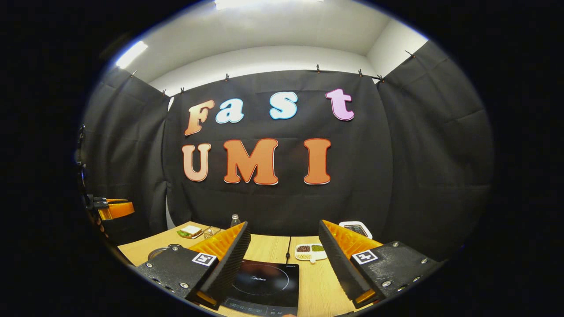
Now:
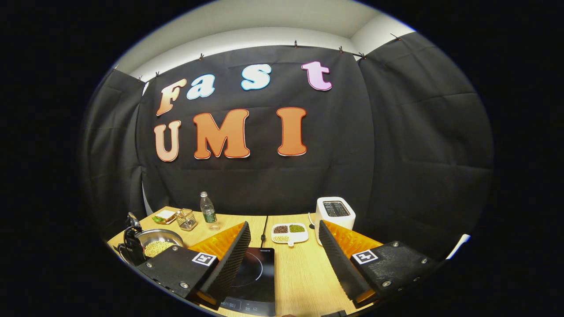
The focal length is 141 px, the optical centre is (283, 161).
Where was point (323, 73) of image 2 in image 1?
[346, 101]
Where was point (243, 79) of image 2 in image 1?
[271, 107]
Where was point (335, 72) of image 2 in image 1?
[357, 100]
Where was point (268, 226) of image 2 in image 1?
[292, 246]
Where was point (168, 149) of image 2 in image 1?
[197, 170]
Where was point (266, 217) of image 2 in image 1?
[289, 238]
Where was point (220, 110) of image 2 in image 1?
[251, 138]
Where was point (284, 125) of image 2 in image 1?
[311, 156]
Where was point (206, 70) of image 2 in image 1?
[234, 93]
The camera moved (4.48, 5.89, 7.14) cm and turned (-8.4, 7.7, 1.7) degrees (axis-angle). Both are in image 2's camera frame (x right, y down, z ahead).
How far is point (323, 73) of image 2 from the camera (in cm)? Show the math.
In image 1: (346, 101)
Lens distortion: too large to triangulate
Estimated depth: about 72.4 cm
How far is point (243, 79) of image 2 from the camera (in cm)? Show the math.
In image 1: (271, 107)
Lens distortion: too large to triangulate
Estimated depth: about 70.1 cm
